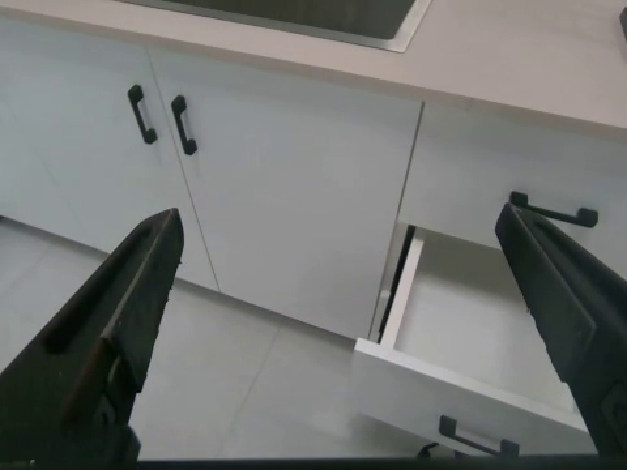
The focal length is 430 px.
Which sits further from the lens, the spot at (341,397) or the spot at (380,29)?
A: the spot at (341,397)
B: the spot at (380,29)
A
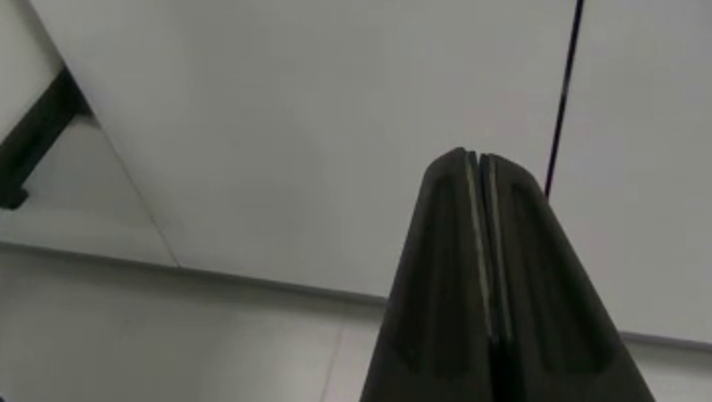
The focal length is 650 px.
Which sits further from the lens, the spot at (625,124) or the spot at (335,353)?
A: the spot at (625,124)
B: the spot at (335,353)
B
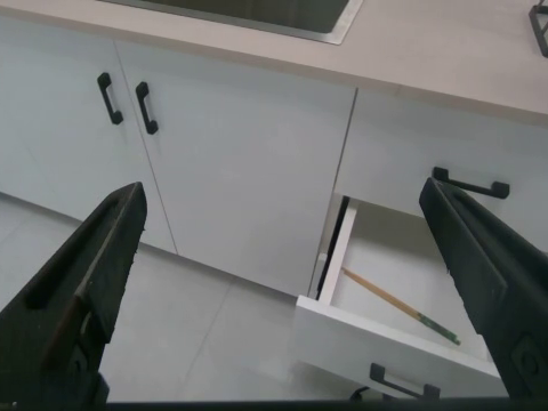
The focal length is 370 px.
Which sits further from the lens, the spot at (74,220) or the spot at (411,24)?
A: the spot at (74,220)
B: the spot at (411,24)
A
